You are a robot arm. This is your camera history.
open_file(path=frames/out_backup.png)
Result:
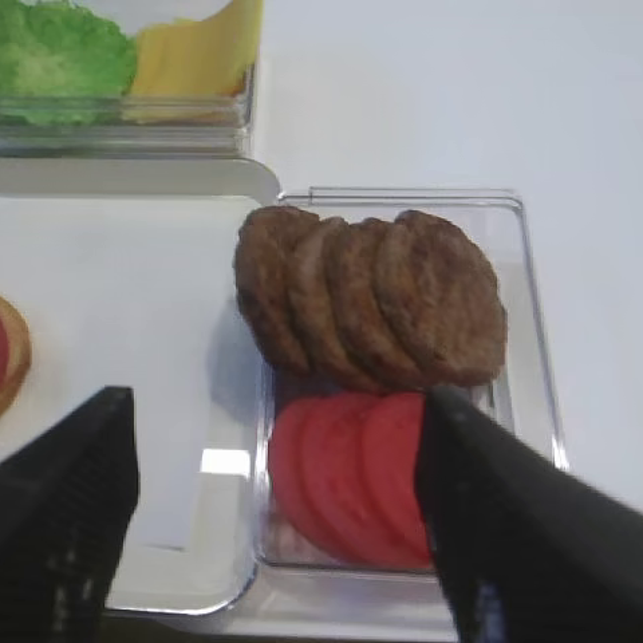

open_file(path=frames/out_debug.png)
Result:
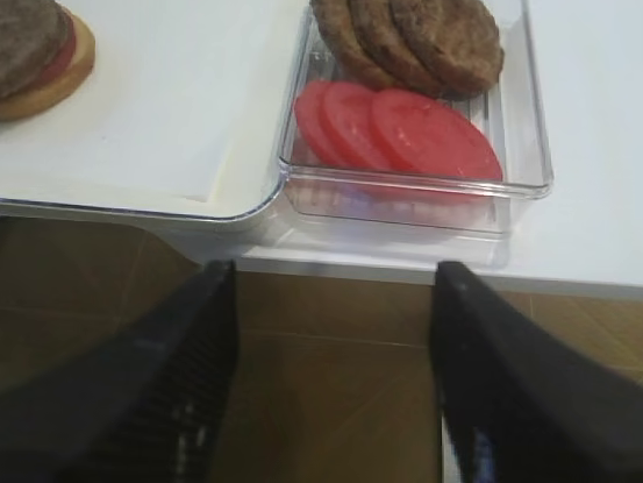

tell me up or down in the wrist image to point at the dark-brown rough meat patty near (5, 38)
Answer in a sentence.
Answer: From the wrist cam's viewpoint, getting the tool on the dark-brown rough meat patty near (5, 38) means going up.
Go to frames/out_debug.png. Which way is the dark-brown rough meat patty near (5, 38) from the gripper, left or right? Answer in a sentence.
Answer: The lateral correction needed for the dark-brown rough meat patty near (5, 38) is to the left.
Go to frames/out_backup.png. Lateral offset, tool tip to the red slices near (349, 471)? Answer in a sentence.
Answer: In the left-right direction, the red slices near (349, 471) are displaced from the claw by 3.2 centimetres to the right.
